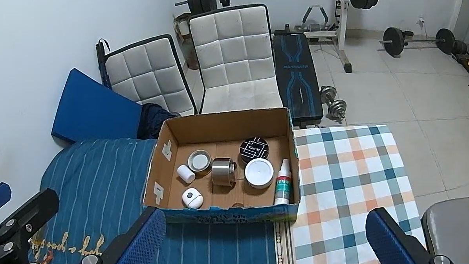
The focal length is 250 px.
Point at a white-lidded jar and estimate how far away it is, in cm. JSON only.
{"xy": [258, 172], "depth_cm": 54.8}
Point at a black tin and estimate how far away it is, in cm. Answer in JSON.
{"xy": [254, 149], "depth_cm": 60.2}
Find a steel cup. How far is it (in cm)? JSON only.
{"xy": [222, 172], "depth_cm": 54.3}
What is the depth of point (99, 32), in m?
0.876
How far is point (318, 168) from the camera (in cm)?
59.4
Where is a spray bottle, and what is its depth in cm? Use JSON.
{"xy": [283, 181], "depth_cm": 54.1}
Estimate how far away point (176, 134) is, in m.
0.638
